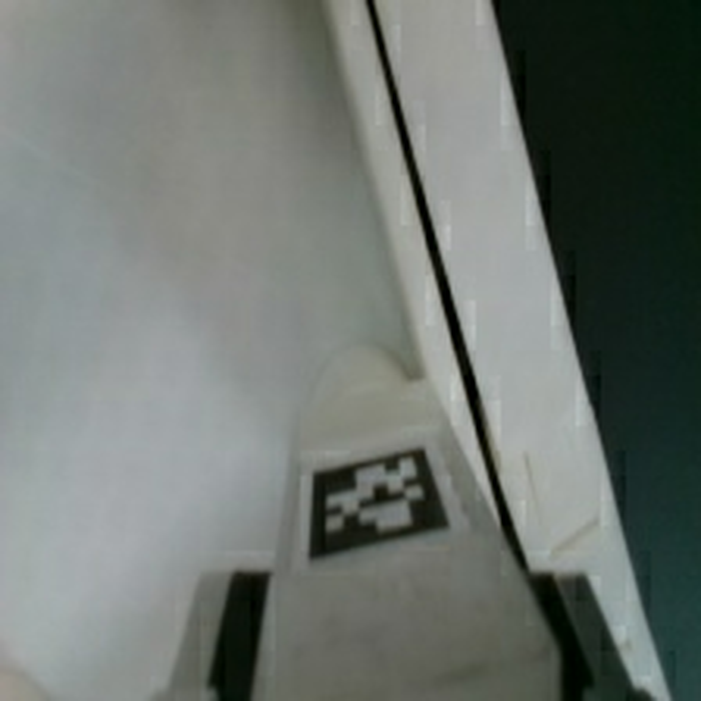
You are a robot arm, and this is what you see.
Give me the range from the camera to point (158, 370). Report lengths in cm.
14.1 centimeters.
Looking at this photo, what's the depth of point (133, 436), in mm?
145 millimeters or so.
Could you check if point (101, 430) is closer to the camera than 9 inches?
Yes.
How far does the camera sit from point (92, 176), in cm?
About 13.4 centimeters from the camera.
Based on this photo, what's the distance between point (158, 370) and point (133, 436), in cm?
approx 1.4 centimeters
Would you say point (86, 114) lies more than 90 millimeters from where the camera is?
Yes.
